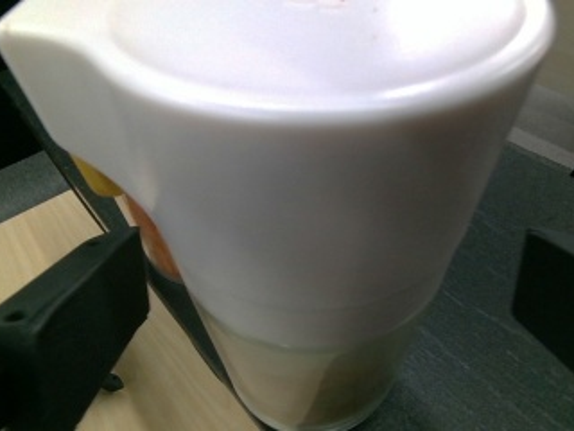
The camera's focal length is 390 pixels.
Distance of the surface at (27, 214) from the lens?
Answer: approx. 51.2 centimetres
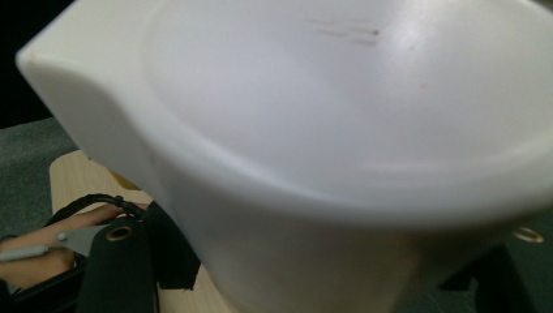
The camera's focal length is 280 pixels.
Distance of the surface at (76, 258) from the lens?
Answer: approx. 34.3 centimetres
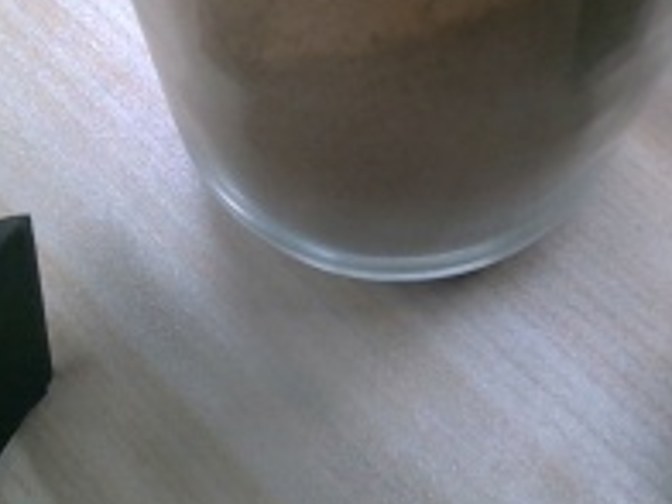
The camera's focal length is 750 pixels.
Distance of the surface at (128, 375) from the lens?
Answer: approx. 13.2 centimetres
